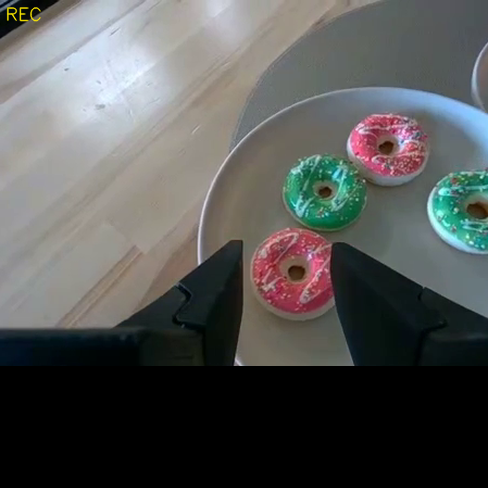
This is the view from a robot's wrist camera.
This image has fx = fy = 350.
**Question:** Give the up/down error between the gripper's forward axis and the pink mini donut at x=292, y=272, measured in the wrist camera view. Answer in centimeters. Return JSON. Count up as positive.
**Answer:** {"up_cm": -5.1}

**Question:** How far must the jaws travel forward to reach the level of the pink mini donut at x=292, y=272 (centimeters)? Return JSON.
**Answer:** {"result_cm": 7.7}

